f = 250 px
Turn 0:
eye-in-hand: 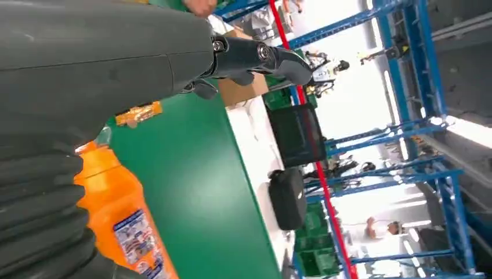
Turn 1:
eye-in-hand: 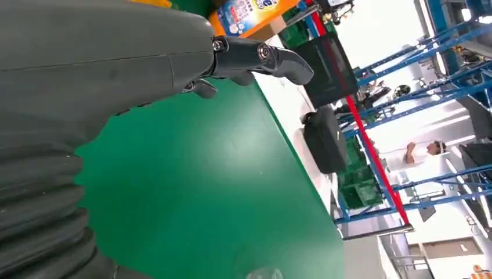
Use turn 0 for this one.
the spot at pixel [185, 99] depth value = 60 cm
